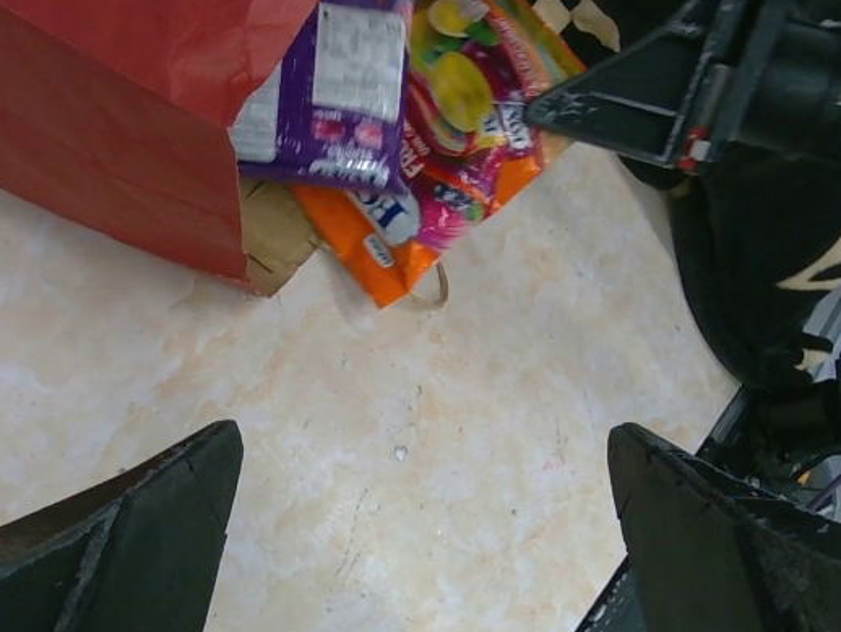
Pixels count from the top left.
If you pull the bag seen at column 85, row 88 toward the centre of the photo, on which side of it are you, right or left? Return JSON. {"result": "right"}
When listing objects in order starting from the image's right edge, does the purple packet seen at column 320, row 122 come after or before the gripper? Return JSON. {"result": "after"}
